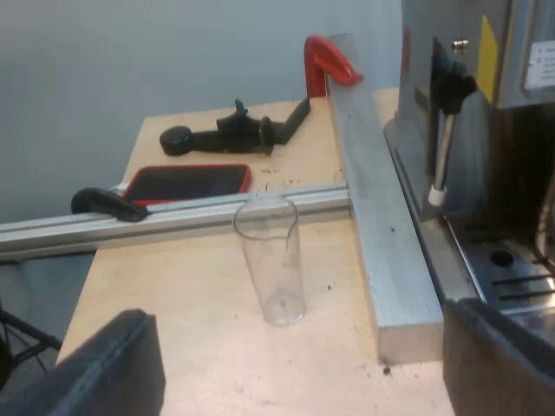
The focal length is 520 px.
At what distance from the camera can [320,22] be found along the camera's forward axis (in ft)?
3.238

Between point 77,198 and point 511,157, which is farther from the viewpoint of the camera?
point 77,198

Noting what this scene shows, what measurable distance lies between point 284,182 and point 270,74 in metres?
0.493

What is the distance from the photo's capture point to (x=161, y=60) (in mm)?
1034

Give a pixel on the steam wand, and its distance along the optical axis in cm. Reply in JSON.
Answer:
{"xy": [442, 147], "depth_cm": 41.5}

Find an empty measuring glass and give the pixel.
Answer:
(270, 260)

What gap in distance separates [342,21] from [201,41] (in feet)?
0.880

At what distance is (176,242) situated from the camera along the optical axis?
1.877 ft

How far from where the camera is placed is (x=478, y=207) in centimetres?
46.7

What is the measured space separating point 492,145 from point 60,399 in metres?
0.414

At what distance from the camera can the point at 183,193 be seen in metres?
0.615

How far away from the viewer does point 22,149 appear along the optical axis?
115.3cm

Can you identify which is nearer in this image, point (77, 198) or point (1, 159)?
point (77, 198)

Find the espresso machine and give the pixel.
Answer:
(468,78)

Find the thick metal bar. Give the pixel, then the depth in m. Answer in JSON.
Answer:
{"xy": [381, 234], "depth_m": 0.470}

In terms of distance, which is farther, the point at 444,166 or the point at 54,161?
the point at 54,161

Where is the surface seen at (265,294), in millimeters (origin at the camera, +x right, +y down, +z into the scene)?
(-16, 61, 441)

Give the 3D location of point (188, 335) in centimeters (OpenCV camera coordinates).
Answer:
(-8.6, 10.3, 47.4)

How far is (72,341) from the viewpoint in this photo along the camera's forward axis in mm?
486

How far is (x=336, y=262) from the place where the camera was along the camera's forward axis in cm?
52.0

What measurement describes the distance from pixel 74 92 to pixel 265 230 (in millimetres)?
807
